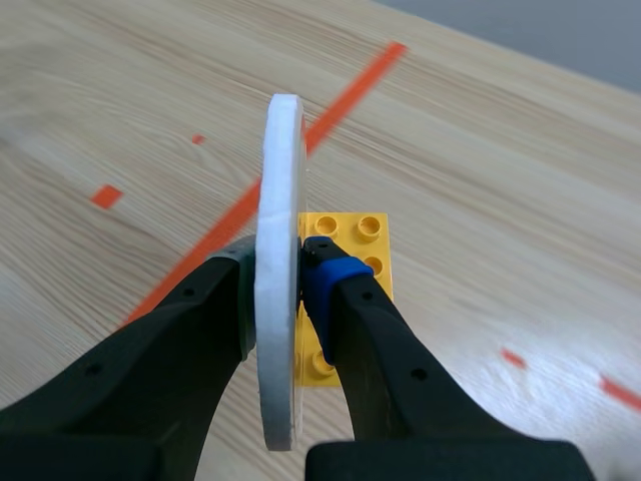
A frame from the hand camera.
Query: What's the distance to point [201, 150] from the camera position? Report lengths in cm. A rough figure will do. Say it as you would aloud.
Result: thirty-four centimetres
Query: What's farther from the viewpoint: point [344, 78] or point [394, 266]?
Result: point [344, 78]
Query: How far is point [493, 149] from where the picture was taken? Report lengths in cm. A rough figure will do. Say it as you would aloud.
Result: thirty-five centimetres
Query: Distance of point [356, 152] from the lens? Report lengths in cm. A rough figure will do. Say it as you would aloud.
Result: thirty-five centimetres
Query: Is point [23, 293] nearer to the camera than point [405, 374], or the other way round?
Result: point [405, 374]
